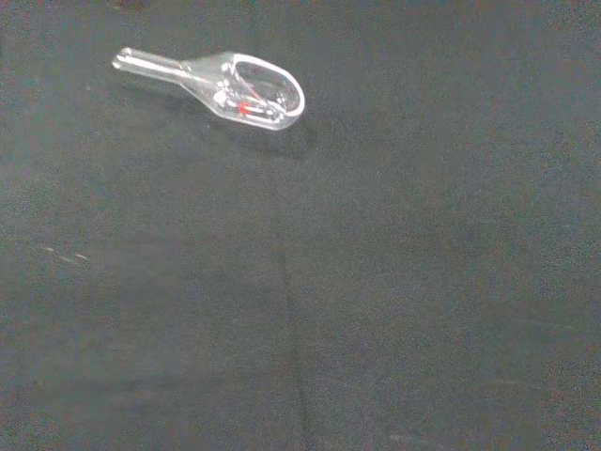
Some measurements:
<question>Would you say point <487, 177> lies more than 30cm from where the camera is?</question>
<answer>yep</answer>
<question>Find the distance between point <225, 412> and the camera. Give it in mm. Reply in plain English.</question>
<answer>The distance between the lens and point <225, 412> is 257mm.</answer>
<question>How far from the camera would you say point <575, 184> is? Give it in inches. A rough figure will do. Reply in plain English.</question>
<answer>Along the camera's viewing axis, point <575, 184> is 16in out.</answer>
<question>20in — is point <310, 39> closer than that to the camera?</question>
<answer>yep</answer>
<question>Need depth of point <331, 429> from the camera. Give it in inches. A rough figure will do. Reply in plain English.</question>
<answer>From the lens, point <331, 429> is about 10in away.</answer>
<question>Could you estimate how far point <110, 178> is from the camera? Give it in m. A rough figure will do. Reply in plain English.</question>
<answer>The range from the camera to point <110, 178> is 0.30m.</answer>
